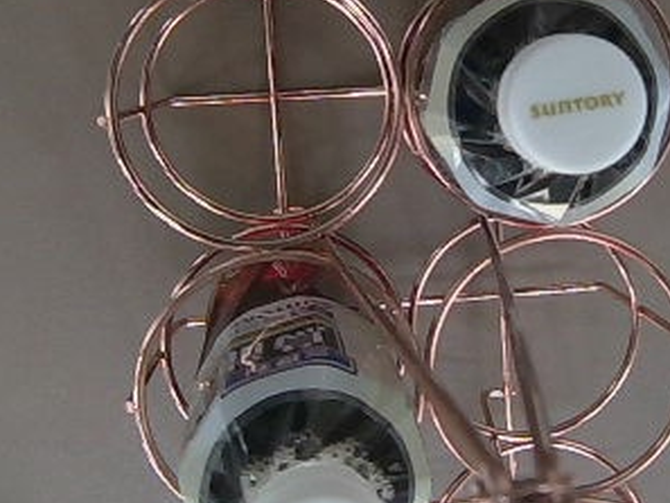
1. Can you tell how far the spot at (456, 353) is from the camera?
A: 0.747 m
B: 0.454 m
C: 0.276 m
B
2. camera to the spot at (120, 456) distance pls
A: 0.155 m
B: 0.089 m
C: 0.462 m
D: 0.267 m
C
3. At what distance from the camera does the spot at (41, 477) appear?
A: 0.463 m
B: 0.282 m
A
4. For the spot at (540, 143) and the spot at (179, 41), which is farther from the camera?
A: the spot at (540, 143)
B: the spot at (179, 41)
B
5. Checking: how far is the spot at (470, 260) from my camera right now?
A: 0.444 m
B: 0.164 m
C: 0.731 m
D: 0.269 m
A
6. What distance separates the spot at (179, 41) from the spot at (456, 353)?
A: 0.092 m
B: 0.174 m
B
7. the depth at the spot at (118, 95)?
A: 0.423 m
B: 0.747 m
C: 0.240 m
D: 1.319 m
A
